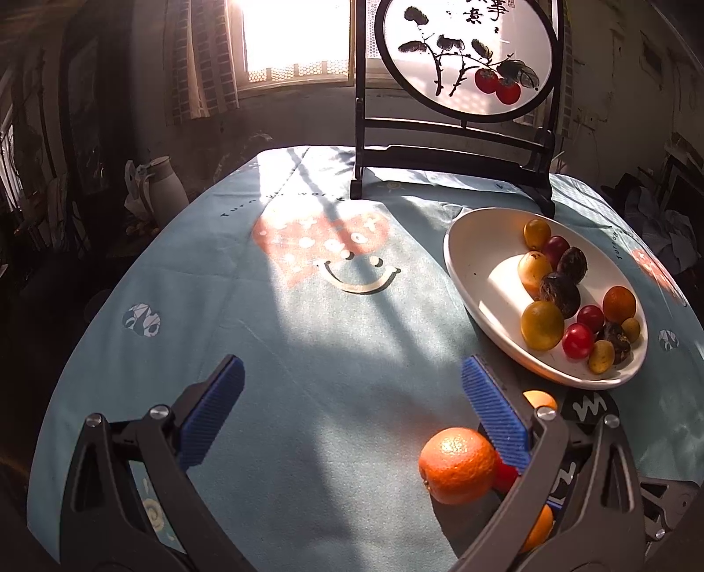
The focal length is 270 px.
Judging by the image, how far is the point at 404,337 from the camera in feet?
0.676

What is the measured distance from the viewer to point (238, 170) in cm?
48.3

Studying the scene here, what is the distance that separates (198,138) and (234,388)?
1.270 meters

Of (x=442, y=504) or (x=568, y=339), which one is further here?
(x=568, y=339)

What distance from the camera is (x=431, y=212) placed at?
340 millimetres

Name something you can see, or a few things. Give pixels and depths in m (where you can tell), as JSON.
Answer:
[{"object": "plate", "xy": [479, 255], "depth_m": 0.270}, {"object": "white jug", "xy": [164, 185], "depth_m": 0.678}, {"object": "dark-framed round painted screen", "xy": [466, 57]}, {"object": "rough orange", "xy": [457, 464], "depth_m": 0.100}]

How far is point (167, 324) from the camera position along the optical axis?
7.82 inches

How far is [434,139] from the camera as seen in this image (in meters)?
0.906

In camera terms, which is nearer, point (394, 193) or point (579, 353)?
point (579, 353)

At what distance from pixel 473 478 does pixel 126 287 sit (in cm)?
35.1

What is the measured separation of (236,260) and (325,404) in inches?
6.87

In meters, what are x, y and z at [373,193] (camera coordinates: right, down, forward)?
(0.033, -0.129, 0.395)

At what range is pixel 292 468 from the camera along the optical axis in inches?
5.12

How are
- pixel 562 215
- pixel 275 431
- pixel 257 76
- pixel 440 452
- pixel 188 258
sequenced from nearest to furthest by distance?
pixel 440 452
pixel 275 431
pixel 188 258
pixel 562 215
pixel 257 76

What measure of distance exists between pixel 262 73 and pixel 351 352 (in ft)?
3.644

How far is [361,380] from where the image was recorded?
17.7cm

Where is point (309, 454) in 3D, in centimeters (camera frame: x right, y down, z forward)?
(-2.6, 10.6, 13.7)

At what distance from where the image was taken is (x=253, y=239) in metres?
0.286
